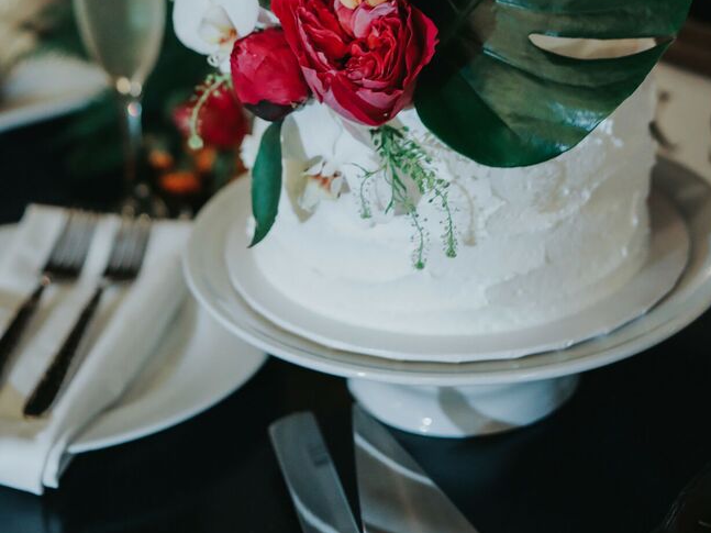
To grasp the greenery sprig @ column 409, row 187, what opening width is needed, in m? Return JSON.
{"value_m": 0.042}
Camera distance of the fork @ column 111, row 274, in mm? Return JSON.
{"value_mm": 1275}
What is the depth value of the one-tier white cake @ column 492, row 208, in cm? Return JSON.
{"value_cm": 108.6}
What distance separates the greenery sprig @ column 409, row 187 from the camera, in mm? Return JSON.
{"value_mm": 1076}
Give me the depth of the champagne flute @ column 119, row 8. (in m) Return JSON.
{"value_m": 1.365}
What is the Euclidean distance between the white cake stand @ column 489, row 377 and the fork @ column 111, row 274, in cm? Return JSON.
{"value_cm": 29.5}
